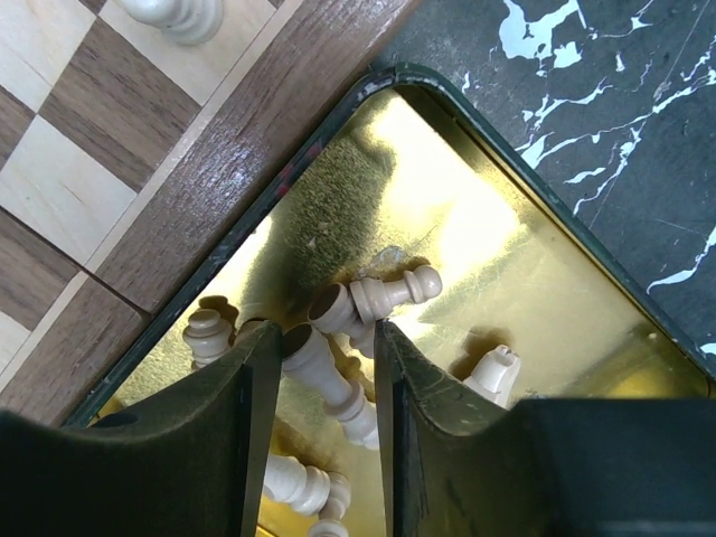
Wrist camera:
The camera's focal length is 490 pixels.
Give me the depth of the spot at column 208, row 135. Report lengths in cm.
12.3 centimetres
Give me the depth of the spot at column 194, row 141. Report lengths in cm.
12.3 centimetres
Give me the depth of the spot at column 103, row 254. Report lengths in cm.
13.5 centimetres
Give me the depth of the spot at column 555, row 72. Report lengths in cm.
14.0 centimetres
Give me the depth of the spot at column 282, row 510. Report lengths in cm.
19.9 centimetres
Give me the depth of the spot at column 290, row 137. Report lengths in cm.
12.3 centimetres
